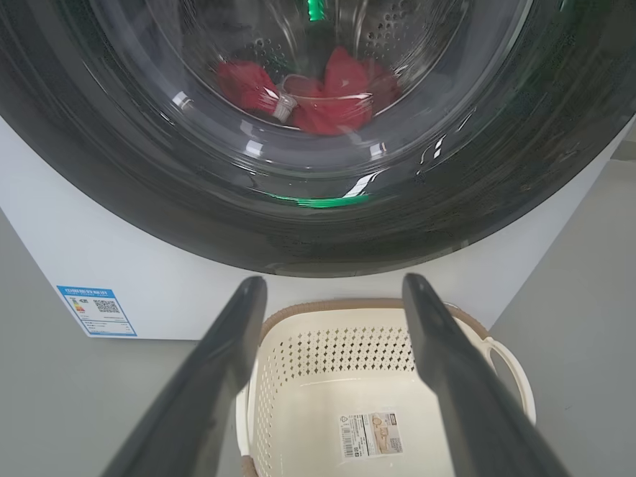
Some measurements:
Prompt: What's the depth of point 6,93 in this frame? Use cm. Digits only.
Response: 23.4

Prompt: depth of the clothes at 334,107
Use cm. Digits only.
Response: 35.3

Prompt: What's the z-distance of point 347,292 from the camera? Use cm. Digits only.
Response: 44.3

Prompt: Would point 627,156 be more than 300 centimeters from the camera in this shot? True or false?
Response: false

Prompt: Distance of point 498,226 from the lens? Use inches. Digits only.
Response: 12.0

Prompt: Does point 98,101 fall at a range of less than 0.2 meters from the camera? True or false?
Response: false

